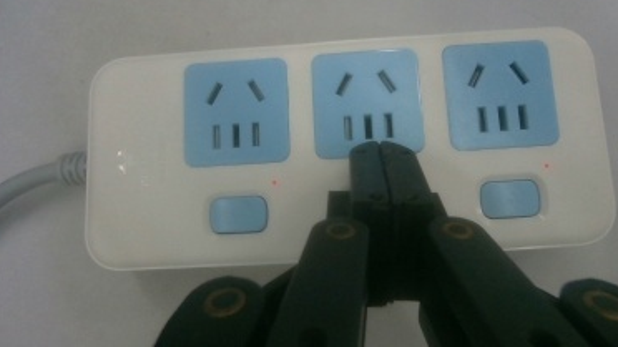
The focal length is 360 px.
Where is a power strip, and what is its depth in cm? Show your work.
Pixel: (228, 127)
Opposite edges: (89, 166), (603, 134)
Size in pixels = √((603 − 89)² + (166 − 134)²) = 515 px
Real size ≈ 16.1 cm
Depth = focal length × real size / size in pixels = 360 × 16.1 / 515 = 11.3 cm
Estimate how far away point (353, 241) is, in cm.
6.8
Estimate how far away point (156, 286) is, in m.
0.137
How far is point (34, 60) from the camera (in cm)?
15.2
